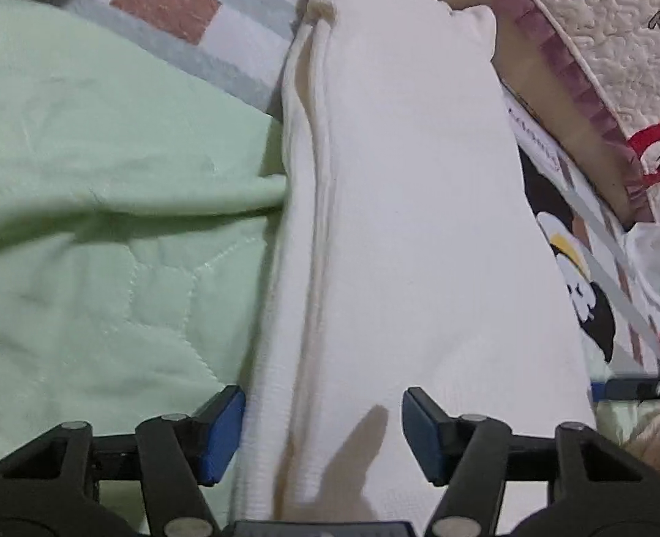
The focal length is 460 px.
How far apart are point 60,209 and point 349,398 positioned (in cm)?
12.3

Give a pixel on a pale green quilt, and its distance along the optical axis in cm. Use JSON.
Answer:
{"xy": [8, 206], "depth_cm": 11.8}

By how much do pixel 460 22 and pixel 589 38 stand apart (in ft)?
0.81

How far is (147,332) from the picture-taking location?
0.511 feet

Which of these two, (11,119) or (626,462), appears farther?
(11,119)

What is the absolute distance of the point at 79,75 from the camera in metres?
0.19

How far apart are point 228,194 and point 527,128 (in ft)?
2.08

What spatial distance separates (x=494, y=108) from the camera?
44.4 centimetres

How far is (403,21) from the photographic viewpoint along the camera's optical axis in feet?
1.34

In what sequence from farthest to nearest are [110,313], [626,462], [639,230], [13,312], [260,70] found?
[639,230] > [260,70] > [110,313] > [13,312] > [626,462]

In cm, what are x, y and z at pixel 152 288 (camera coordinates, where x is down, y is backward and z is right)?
(0.7, -16.2, -6.6)

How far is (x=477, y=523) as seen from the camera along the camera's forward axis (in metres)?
0.06

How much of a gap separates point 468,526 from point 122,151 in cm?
19.7

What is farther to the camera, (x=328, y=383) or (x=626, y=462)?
(x=328, y=383)

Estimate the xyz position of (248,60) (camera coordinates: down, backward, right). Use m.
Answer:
(-0.149, -0.299, -0.057)

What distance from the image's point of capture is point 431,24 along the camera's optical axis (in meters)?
0.46

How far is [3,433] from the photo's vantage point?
0.386 ft

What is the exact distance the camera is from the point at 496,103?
45.9 centimetres

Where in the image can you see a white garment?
[407,231]
